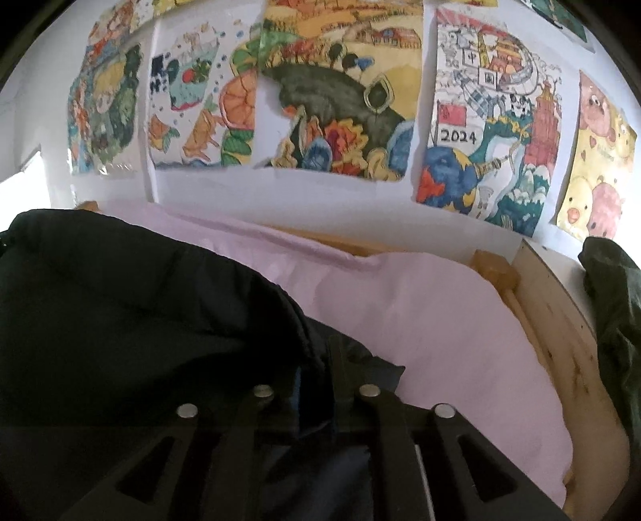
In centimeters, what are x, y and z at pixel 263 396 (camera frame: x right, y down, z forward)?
(-1.7, 3.7, 6.9)

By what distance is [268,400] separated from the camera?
2.66 inches

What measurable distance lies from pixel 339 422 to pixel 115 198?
0.784 metres

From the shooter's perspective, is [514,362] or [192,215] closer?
[514,362]

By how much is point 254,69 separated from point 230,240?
29.9 cm

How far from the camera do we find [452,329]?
221 millimetres

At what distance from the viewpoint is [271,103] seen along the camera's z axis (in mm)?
328

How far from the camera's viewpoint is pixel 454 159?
0.315 m

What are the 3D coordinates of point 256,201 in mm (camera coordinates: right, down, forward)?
(-114, -142, 439)

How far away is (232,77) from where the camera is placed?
11.90 inches

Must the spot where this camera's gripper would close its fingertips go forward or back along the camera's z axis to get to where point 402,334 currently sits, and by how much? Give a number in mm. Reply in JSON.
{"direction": "forward", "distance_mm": 101}

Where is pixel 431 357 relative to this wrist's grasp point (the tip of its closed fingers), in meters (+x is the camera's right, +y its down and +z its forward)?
(0.104, 0.038, 0.072)

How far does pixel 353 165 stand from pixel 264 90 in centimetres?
20.1

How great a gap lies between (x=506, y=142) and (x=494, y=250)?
20.5 cm

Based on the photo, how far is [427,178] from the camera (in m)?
0.346

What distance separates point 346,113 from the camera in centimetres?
31.8

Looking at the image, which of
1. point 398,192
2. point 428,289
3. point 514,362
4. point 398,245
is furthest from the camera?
point 398,245

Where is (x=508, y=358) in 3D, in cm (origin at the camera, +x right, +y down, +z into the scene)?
(19.0, 8.1, 18.0)

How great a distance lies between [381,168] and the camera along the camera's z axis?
35.9 cm

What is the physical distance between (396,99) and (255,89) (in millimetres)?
229

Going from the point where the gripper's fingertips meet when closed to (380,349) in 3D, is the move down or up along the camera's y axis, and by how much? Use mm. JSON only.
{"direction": "down", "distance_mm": 33}

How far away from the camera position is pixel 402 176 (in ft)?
1.171

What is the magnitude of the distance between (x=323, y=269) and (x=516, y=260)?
34.1 cm

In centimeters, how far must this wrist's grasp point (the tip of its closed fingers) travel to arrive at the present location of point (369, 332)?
12.8

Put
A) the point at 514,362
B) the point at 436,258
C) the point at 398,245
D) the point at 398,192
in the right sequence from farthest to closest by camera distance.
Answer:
the point at 398,245 > the point at 398,192 > the point at 436,258 > the point at 514,362

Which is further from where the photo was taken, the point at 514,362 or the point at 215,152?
the point at 215,152

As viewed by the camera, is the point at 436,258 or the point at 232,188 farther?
the point at 232,188
